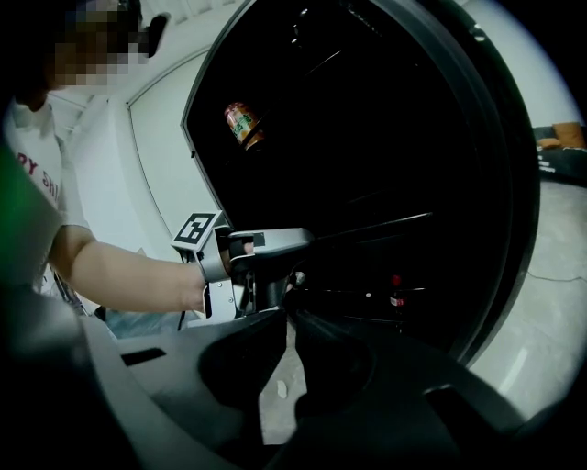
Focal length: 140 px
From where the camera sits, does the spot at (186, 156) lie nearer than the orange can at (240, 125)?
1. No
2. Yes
1.
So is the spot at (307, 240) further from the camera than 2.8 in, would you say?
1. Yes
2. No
1.
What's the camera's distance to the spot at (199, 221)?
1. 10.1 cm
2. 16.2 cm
2.
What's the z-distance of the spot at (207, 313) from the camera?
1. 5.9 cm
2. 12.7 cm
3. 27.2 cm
2.
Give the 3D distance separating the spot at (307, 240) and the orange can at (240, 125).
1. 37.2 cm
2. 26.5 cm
2.
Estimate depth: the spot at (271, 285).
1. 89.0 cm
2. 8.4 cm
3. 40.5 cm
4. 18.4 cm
4.
